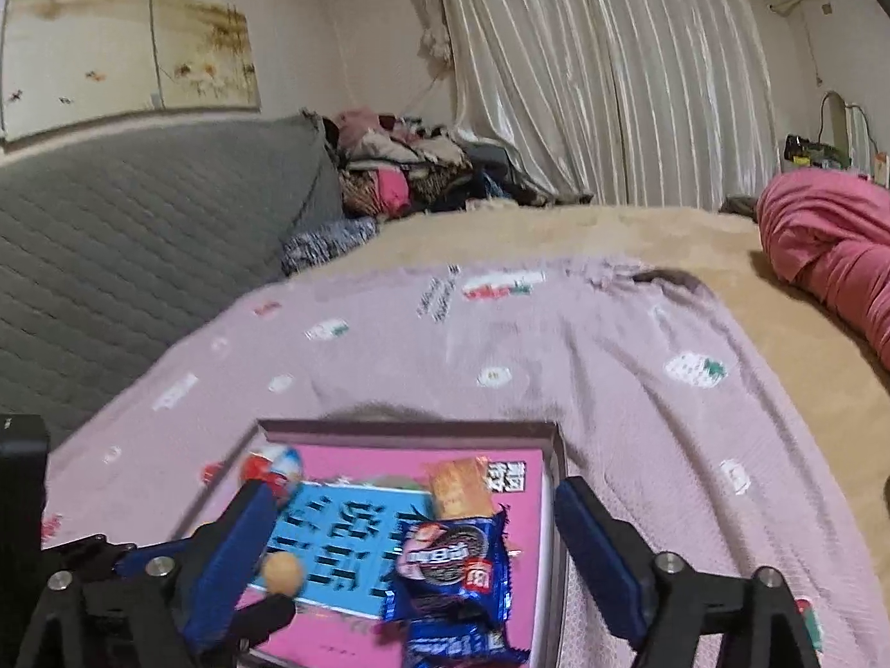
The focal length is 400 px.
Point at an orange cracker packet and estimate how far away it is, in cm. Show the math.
Location: (459, 489)
Endpoints: (431, 493), (487, 486)
Apparent size = √((487 - 431)² + (493 - 486)²) = 56 px
Actual size ≈ 4.1 cm
Depth = focal length · actual size / apparent size = 400 · 4.1 / 56 = 29.3 cm
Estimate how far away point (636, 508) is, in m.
0.243
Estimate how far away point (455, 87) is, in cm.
200.5
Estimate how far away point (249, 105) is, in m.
1.298
